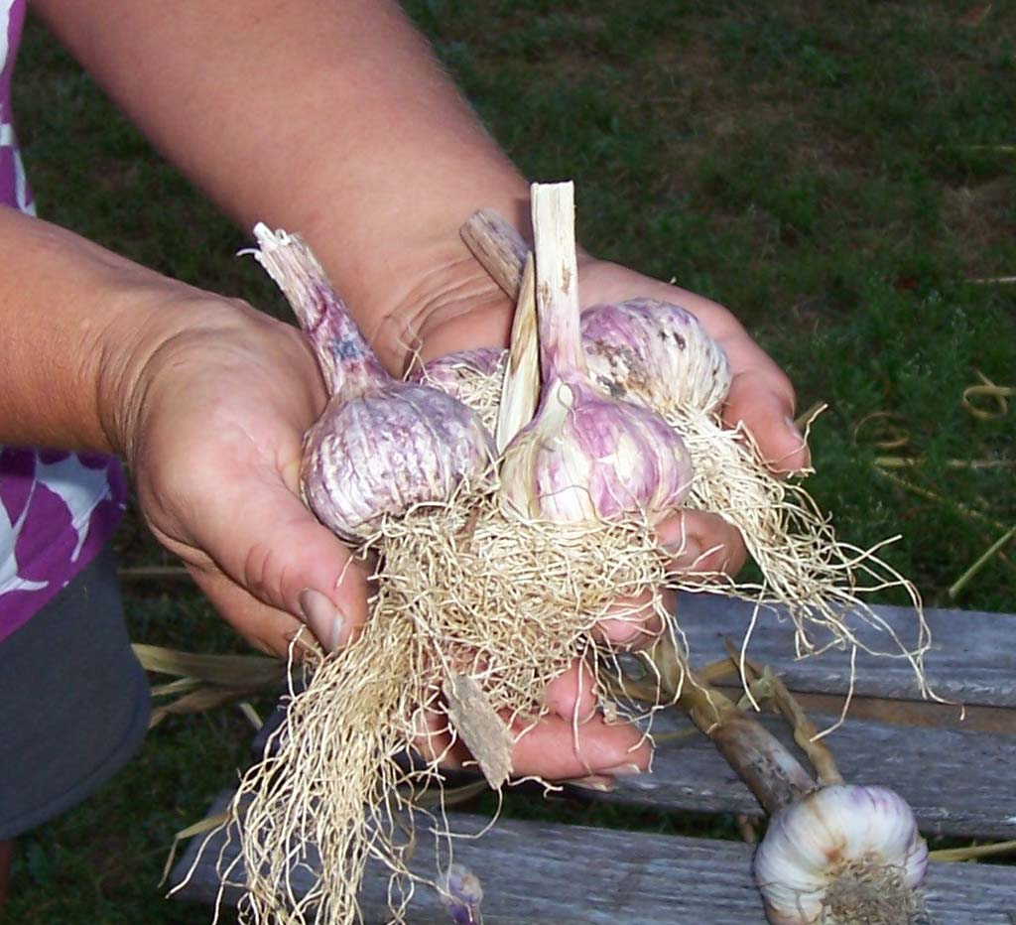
The distance between the lens and the cut garlic stem at (520,366) is 63.1 centimetres.
From the surface at (374,673) to the cut garlic stem at (520,366) it is 9.6 centimetres.
Depth comparison of the surface at (374,673) and the surface at (75,516): the farther is the surface at (75,516).
